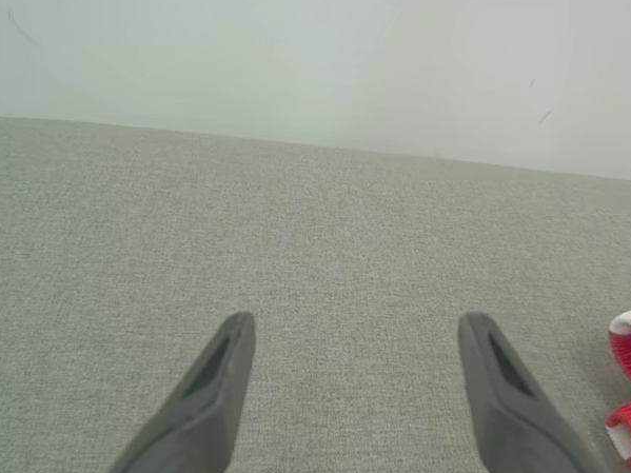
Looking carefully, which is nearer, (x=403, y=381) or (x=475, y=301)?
(x=403, y=381)

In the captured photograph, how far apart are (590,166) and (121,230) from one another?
1.894 feet

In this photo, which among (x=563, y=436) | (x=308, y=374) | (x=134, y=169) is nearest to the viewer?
(x=563, y=436)

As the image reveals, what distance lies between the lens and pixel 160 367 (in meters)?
0.23

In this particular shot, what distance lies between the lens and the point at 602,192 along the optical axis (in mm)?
441

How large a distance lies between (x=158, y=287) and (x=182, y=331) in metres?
0.03

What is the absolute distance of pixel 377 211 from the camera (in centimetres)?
34.9

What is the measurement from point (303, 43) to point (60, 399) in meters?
0.43

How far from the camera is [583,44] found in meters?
0.56

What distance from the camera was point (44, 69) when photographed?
552 millimetres

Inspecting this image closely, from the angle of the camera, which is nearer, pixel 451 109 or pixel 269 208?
pixel 269 208

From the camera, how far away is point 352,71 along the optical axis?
0.56m

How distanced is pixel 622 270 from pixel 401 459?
21.9 cm

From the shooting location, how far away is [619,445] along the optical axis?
217 millimetres

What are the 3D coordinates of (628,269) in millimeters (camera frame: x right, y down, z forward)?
(210, 21, 331)

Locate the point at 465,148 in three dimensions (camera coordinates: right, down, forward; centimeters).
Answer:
(18.0, -10.7, 61.9)

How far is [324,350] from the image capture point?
246 mm

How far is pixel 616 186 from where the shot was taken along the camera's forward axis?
45.7cm

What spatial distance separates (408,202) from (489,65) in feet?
0.94

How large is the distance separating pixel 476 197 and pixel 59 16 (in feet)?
1.43

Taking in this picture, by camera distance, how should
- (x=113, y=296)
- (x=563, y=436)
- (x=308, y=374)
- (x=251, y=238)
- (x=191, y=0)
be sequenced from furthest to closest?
(x=191, y=0), (x=251, y=238), (x=113, y=296), (x=308, y=374), (x=563, y=436)

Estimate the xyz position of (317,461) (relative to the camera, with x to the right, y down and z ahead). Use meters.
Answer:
(0.000, 0.091, 0.202)

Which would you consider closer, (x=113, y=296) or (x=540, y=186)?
(x=113, y=296)
